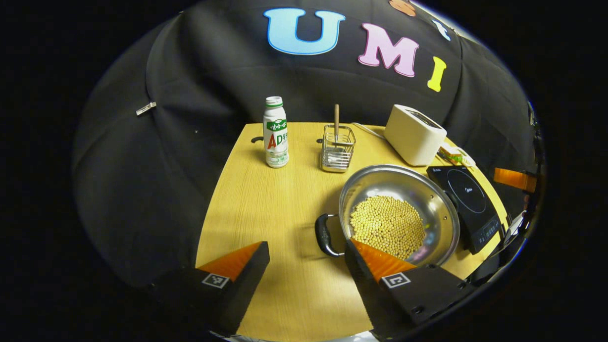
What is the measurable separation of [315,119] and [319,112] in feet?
0.144

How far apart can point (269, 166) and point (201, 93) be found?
49.2 centimetres

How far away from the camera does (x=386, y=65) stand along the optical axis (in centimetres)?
51.6

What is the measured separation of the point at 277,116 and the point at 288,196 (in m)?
0.199

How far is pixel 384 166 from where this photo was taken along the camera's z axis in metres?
0.333

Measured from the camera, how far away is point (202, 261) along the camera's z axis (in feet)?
0.676

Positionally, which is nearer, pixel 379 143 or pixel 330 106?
pixel 379 143

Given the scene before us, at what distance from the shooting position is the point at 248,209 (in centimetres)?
31.5

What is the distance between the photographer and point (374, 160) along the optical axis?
476 mm

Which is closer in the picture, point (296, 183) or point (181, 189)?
point (296, 183)

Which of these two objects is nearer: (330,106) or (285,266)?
(285,266)

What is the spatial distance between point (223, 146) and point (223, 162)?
88 mm

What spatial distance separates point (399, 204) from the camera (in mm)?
318

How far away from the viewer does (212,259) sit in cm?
21.5

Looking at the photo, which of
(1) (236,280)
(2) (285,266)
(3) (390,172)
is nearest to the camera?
(1) (236,280)

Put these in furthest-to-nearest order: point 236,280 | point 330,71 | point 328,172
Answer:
1. point 330,71
2. point 328,172
3. point 236,280

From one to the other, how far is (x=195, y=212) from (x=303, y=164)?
0.608 meters

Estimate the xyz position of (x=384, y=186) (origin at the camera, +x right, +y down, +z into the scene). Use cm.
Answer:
(18.9, 4.1, 34.4)

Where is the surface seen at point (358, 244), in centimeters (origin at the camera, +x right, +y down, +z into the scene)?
(5.0, 7.7, 12.7)

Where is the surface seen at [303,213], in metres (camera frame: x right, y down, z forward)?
(-0.001, 0.098, 0.320)

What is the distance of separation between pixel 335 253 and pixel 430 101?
1080mm

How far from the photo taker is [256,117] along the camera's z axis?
646 millimetres

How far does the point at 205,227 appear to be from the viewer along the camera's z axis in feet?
0.873
